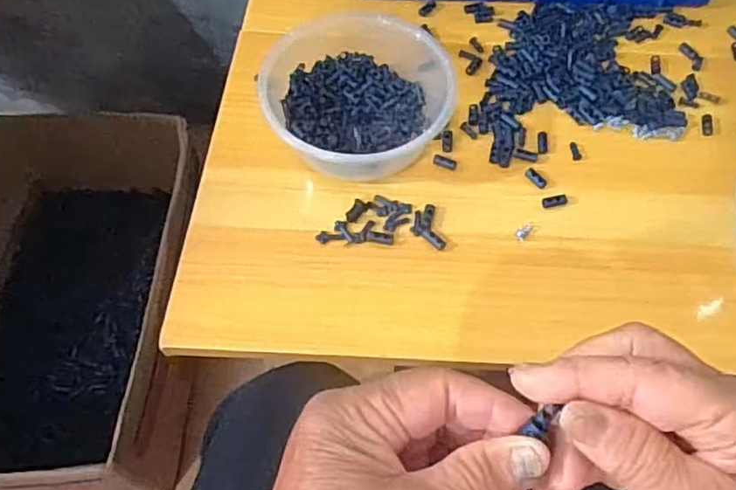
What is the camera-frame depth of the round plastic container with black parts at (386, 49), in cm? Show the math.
Edge pixels: (258, 96), (456, 96)
True size across the line of sight ~ 15.5 cm
Size in pixels = 456 - 258 = 198 px
Focal length ~ 640 px
Depth = focal length * true size / size in pixels = 640 * 15.5 / 198 = 50.1 cm
